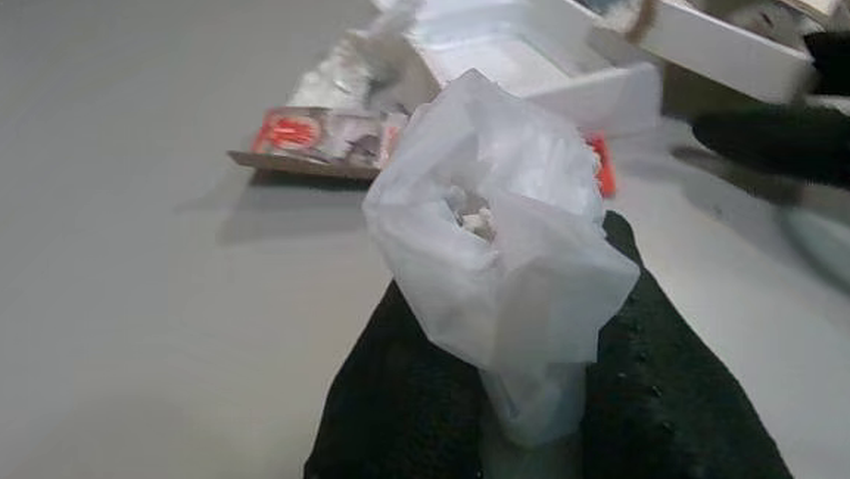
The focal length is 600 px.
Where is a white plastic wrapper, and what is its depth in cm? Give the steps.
Location: (485, 211)
Edge pixels: (411, 121), (595, 349)
Apparent span = sqrt((595 - 411)^2 + (349 - 121)^2) = 293 px
Actual span ≈ 3.6 cm
Depth = focal length * actual span / apparent span = 600 * 3.6 / 293 = 7.4 cm
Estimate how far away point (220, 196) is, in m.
0.262
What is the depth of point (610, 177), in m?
0.246
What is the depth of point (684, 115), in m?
0.276
